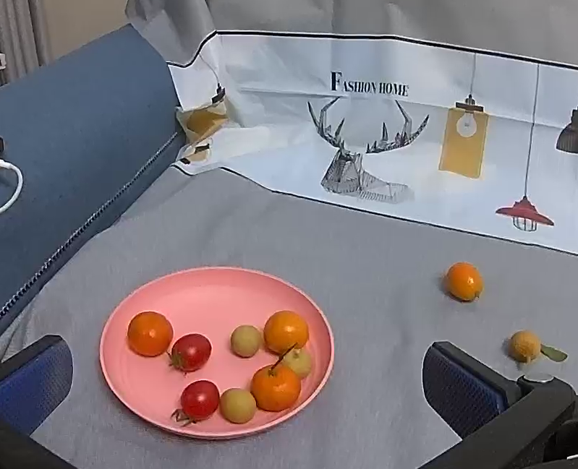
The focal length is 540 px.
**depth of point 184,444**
about 39 cm

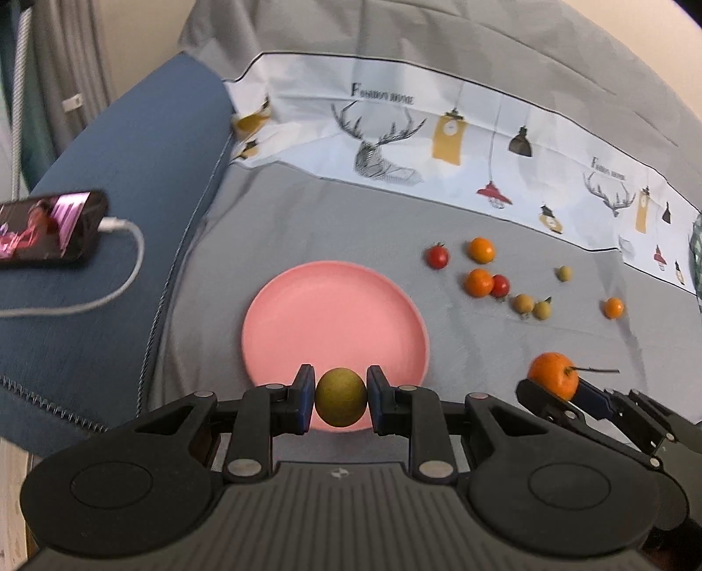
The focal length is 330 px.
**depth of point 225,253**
about 39 cm

